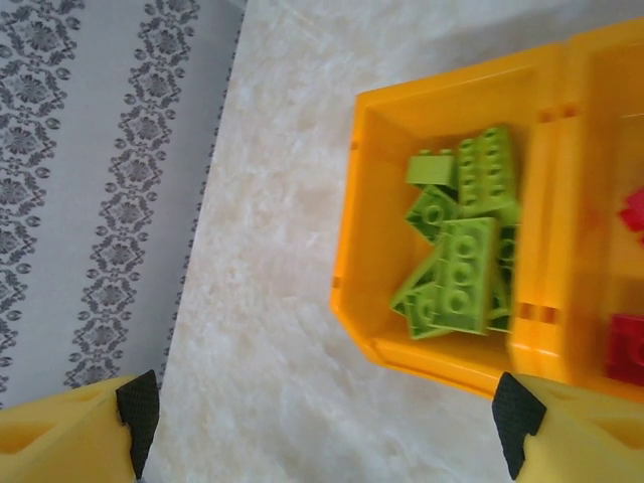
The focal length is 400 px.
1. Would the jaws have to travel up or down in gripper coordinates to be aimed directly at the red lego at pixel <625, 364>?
down
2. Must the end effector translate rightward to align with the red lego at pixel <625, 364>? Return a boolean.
true
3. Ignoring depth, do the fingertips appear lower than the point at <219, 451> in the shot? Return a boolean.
false
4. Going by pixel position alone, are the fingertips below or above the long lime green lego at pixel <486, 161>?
below
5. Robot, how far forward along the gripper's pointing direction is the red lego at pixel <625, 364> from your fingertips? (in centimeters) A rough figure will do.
8
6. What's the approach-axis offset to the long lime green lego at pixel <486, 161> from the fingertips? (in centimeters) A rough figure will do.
17
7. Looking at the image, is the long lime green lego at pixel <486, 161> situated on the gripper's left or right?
right
